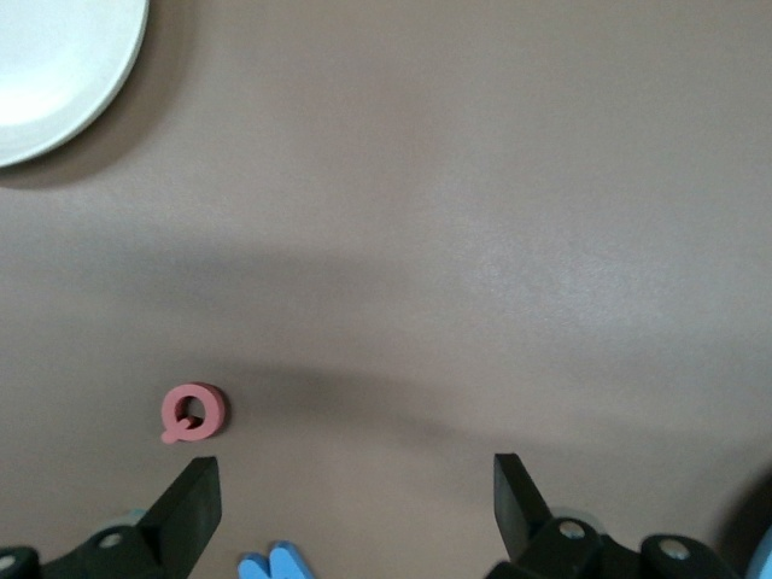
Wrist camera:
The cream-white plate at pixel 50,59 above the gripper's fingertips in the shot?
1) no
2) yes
2
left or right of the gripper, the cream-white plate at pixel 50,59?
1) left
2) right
1
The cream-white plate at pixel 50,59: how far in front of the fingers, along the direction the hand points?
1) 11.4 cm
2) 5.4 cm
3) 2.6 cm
1
